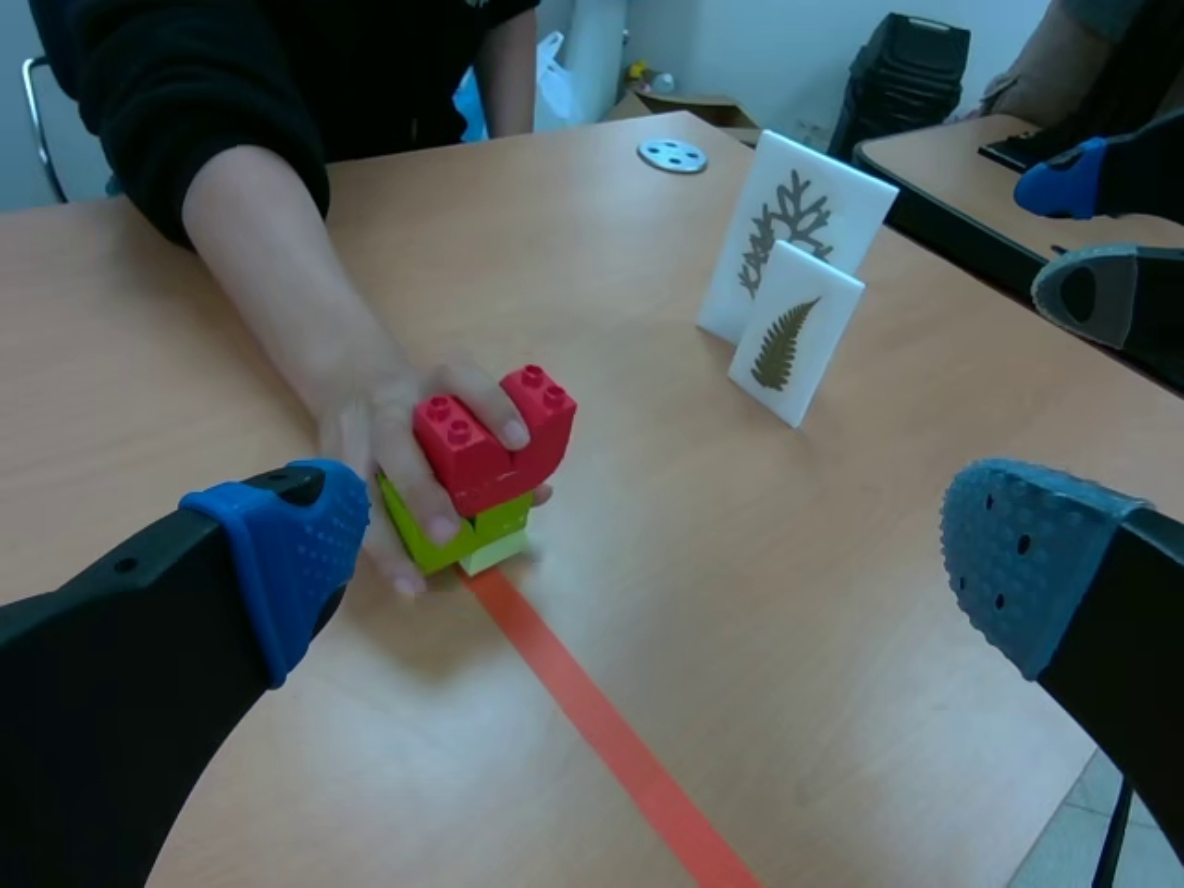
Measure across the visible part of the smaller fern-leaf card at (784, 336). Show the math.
Actual size ≈ 5.7 cm
Edges: (766, 385), (796, 305)
Apparent size = sqrt((796 - 766)^2 + (385 - 305)^2) = 85 px
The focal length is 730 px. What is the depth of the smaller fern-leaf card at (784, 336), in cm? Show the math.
Distance = focal length * actual size / apparent size = 730 * 5.7 / 85 = 49.0 cm
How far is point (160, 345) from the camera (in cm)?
43.5
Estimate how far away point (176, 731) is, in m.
0.076
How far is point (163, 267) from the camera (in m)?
0.485
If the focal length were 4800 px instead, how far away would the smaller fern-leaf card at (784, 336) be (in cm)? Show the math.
Distance = focal length * actual size / apparent size = 4800 * 5.7 / 85 = 321.9 cm
